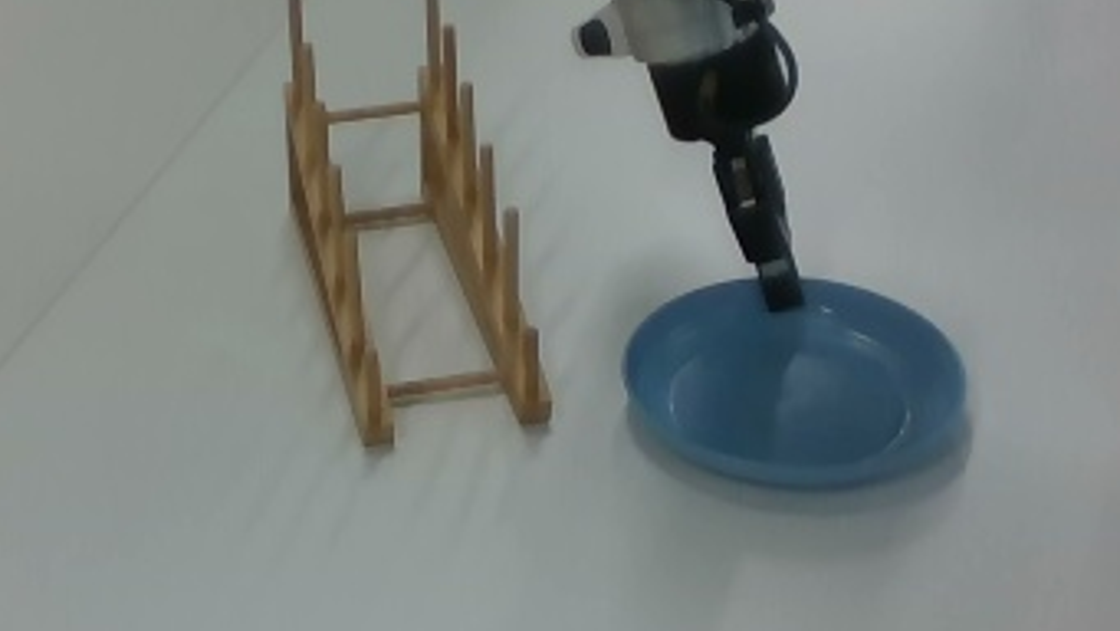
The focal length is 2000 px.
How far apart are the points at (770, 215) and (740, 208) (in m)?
0.018
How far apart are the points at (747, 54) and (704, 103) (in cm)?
3.7
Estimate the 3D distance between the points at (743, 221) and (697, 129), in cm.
6.3
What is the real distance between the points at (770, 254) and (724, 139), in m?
0.080
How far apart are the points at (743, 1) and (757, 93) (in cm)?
5.6
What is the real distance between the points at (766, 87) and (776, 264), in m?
0.116
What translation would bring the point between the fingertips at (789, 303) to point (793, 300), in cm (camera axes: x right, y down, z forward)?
-0.3, -0.1, -1.8
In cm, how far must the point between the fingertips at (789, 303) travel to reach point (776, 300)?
2.1
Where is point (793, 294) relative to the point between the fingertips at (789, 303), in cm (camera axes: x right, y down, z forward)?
-0.3, -0.5, -2.1
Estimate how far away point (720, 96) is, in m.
1.191
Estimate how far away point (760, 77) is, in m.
1.192
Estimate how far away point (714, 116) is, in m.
1.198
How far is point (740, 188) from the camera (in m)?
1.201
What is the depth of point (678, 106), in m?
1.209
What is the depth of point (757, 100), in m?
1.194
